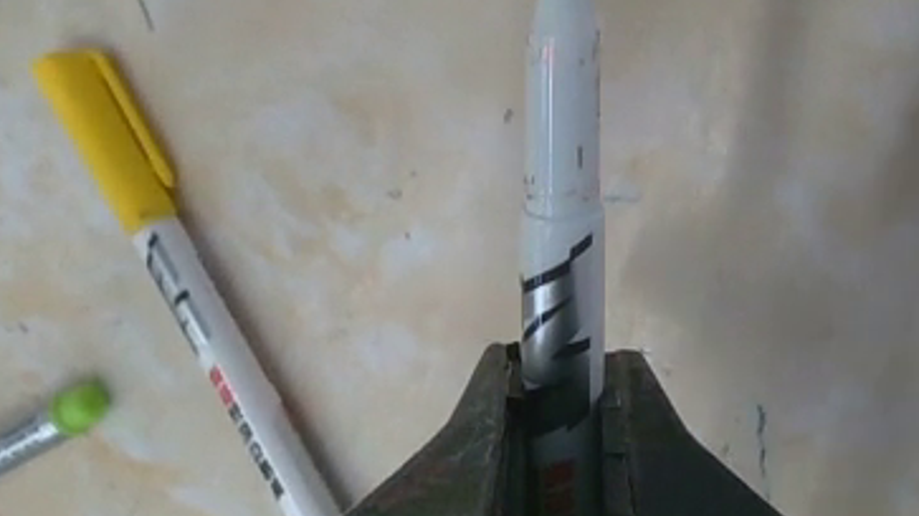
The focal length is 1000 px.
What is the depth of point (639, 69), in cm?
17.2
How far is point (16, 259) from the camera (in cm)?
22.9
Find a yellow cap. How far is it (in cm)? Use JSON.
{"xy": [84, 87], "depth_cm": 20.3}
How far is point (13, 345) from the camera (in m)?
0.235
